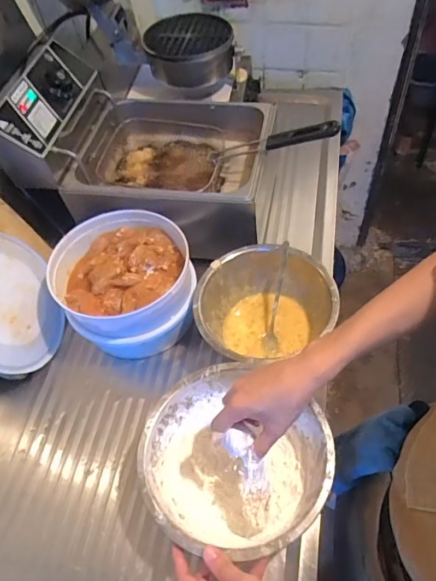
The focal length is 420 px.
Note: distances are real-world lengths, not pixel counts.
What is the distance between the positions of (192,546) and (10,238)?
536 mm

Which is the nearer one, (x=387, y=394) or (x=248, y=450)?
(x=248, y=450)

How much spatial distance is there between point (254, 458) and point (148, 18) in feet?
3.565

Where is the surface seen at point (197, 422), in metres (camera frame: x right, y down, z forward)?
(-0.026, 0.197, 0.600)

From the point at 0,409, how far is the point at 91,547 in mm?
274

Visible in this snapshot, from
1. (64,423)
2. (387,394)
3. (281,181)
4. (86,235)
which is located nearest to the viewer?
(64,423)

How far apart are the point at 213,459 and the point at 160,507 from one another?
5.06 inches

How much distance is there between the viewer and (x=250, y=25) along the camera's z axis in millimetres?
1172

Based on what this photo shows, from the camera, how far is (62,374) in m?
0.703

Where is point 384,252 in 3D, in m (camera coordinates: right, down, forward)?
(0.737, -0.148, 1.808)

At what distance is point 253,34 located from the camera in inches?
46.76

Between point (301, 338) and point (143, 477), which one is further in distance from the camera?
point (301, 338)

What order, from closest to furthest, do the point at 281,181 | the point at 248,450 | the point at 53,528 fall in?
the point at 248,450 < the point at 53,528 < the point at 281,181

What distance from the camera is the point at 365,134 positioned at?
1.337 m

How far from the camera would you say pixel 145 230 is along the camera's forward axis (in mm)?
721

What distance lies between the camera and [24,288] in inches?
27.22

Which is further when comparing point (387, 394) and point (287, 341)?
point (387, 394)

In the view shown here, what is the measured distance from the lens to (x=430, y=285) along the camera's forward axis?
16.81 inches

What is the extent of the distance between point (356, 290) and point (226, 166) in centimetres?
104.5

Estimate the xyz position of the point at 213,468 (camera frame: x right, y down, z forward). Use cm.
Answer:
(-0.4, 25.6, 57.4)

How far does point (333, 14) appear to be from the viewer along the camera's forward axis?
1097mm

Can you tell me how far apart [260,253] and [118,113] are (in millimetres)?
396

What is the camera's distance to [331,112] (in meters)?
1.139
